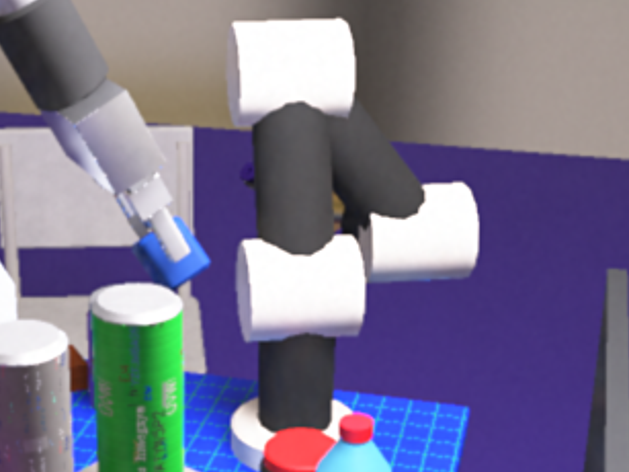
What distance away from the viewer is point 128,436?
0.749 meters

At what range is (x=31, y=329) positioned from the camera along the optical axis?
70.3 cm

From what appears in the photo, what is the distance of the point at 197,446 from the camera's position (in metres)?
1.402

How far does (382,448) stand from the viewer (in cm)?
141.4

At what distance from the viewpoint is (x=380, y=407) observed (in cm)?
150.2

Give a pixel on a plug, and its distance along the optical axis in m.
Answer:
(160, 259), 0.938 m
